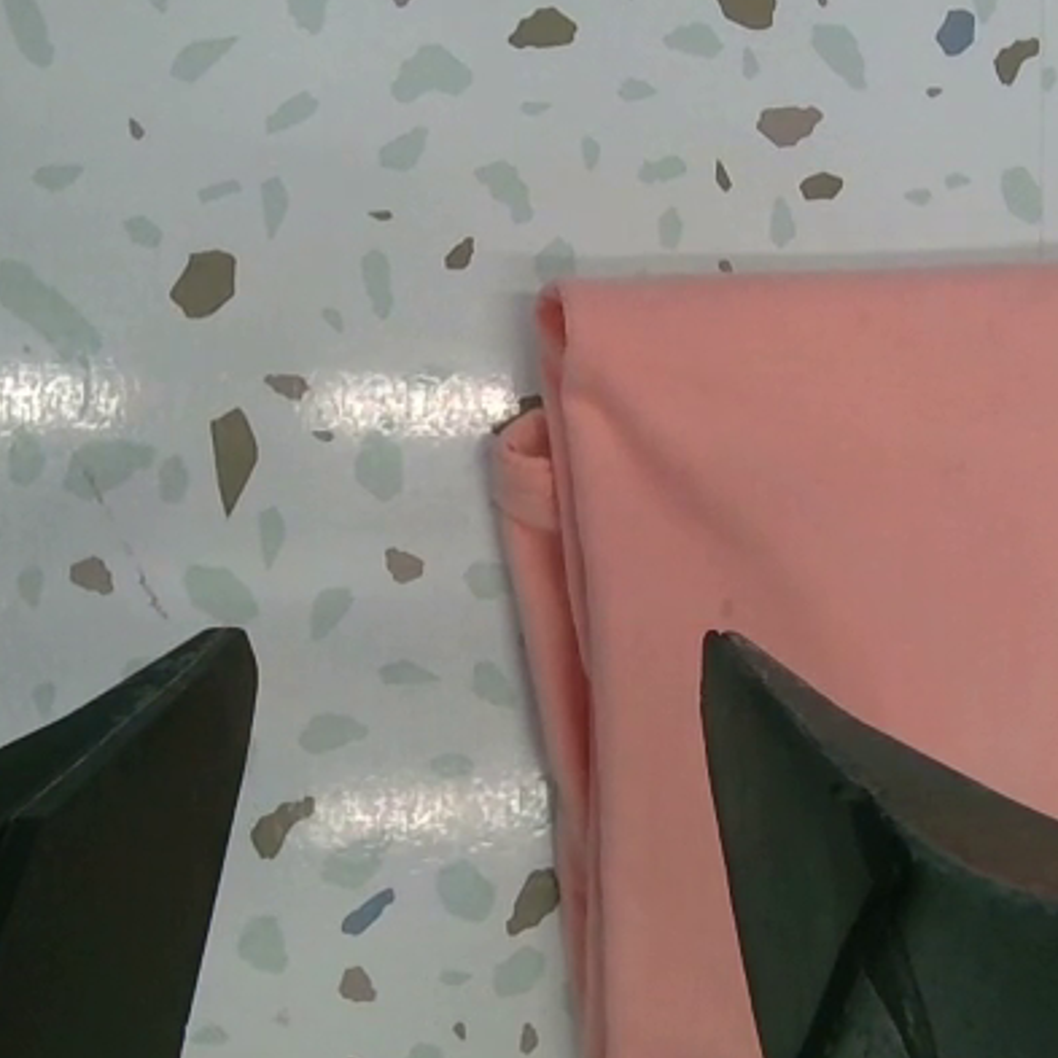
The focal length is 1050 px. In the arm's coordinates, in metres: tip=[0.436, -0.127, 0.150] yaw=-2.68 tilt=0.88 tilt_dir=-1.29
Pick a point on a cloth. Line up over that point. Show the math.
Cloth: pixel (1008, 502)
Going straight down, the gripper lands at: (383, 579)
Gap right in the picture ≈ 0.171 m
Gap up in the picture ≈ 0.022 m
Picture right, in the arm's axes = (cos(yaw), sin(yaw)) = (cos(-2.68), sin(-2.68)) = (-0.895, -0.445)
Picture up, in the arm's axes = (-sin(yaw), cos(yaw)) = (0.445, -0.895)
Move = gap right · picture right + gap up · picture up = 0.171 · (-0.895, -0.445) + 0.022 · (0.445, -0.895) = (-0.143, -0.096) m
New position = tip + move = (0.436, -0.127) + (-0.143, -0.096) = (0.293, -0.223) m
Distance to move = √((-0.143)² + (-0.096)²) = 0.172 m
Already lined up (within 0.02 m)? 0.172 ≥ 0.02, so no
